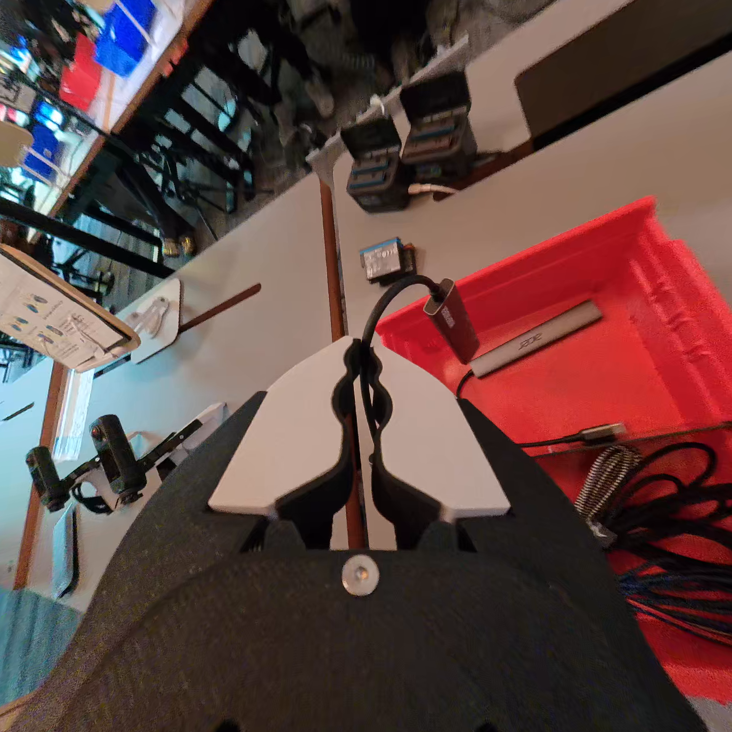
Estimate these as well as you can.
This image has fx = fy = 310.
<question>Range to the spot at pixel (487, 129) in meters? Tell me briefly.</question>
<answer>0.376 m, roughly.</answer>
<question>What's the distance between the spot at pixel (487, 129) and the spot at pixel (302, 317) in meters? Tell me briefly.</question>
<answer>Just about 0.346 m.</answer>
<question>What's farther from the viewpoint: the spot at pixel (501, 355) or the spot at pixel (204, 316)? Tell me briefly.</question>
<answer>Farther: the spot at pixel (204, 316)</answer>
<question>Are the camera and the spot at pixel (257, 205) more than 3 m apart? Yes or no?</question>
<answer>no</answer>
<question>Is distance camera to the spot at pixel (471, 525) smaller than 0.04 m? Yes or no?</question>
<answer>no</answer>
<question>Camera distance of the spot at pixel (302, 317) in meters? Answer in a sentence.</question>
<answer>It's 0.488 m away.</answer>
